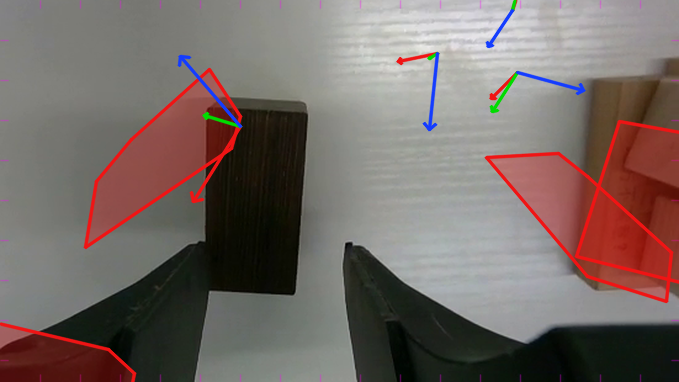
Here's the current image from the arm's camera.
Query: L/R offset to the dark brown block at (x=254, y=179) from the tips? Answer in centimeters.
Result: 0.5 centimetres to the left
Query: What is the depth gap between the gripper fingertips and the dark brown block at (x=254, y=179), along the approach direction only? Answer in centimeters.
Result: ~1.0 centimetres
